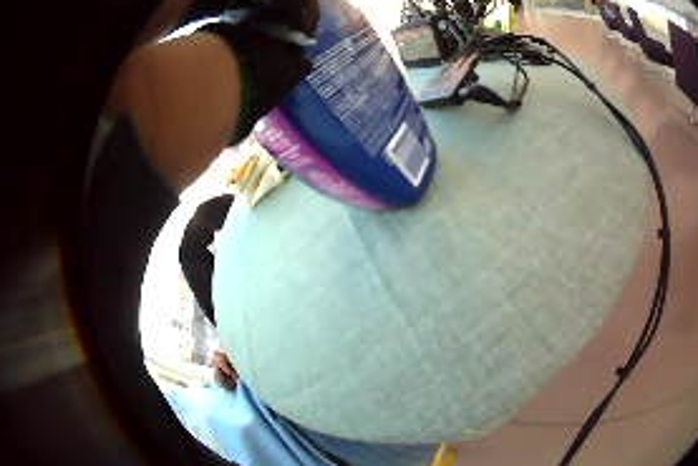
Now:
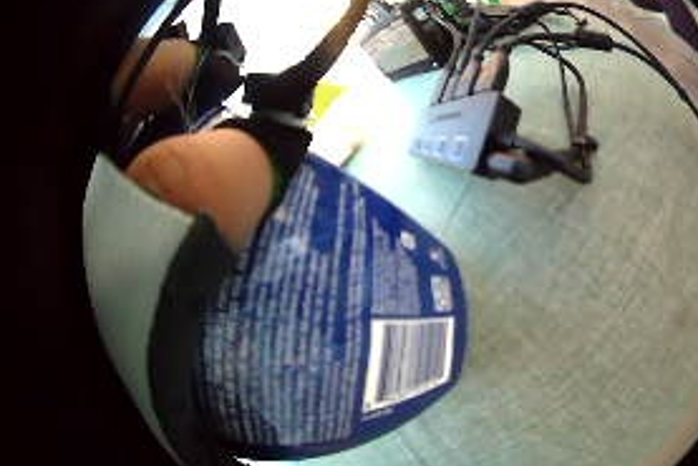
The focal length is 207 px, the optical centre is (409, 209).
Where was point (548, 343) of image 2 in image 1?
[485, 178]
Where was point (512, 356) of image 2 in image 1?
[463, 185]
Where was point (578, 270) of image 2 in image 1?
[502, 148]
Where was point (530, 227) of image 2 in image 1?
[477, 131]
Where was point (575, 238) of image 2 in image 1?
[502, 136]
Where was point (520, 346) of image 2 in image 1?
[468, 180]
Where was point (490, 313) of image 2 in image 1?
[450, 166]
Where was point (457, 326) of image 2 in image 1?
[431, 162]
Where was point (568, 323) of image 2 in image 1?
[497, 169]
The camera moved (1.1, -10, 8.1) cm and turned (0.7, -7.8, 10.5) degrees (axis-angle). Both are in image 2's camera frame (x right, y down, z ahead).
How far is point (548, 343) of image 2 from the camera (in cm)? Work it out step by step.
Same point in image 1: (485, 178)
Lens distortion: too large to triangulate
Depth ≈ 7.0 cm
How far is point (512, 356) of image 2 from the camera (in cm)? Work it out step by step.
Same point in image 1: (463, 185)
Lens distortion: too large to triangulate
Depth ≈ 7.7 cm
